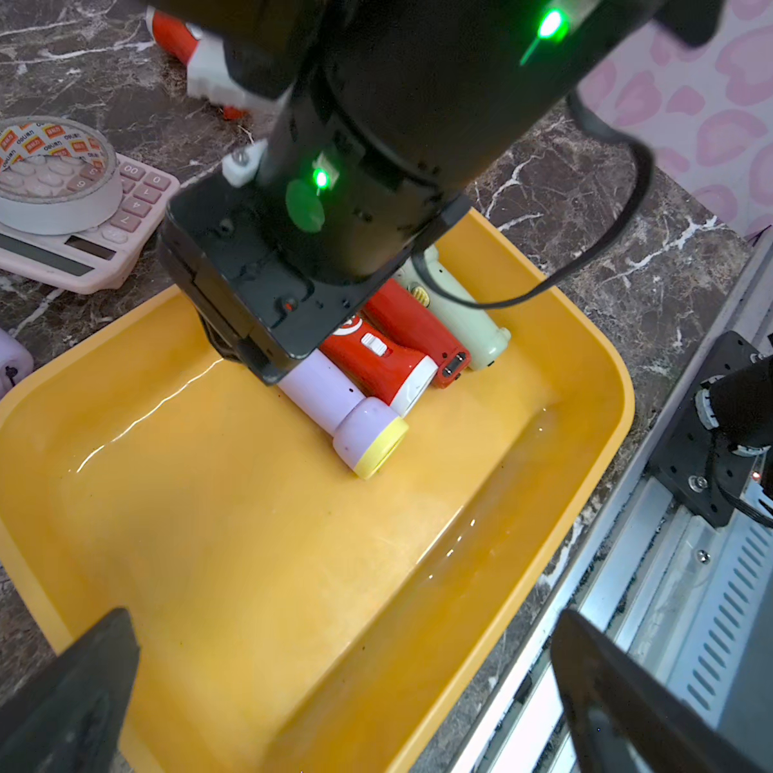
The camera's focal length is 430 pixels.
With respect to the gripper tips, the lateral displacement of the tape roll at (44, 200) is 195 mm left.
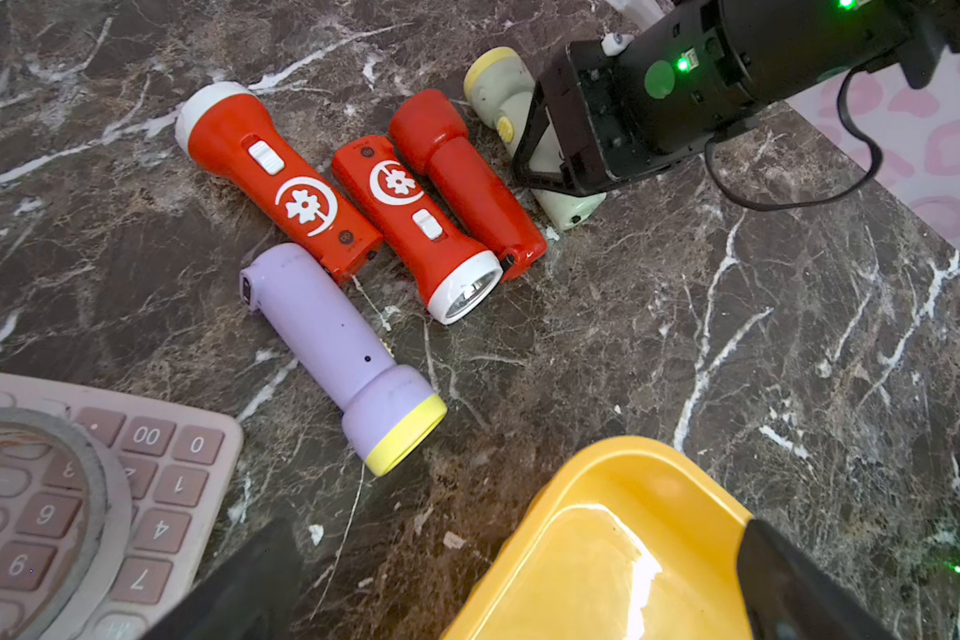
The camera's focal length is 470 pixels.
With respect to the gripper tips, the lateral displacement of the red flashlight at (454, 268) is 34 mm left.
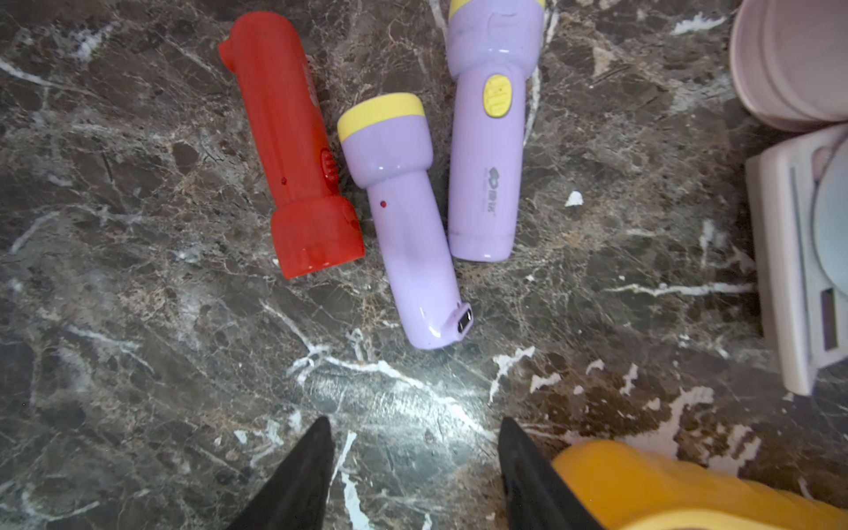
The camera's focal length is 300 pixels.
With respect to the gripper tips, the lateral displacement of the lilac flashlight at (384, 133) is 15 mm left.
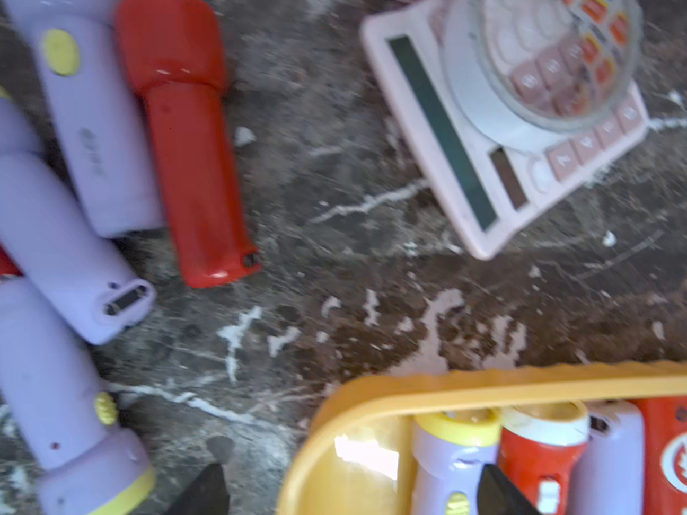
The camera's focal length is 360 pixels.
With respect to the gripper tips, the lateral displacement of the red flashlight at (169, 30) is 79 mm left.
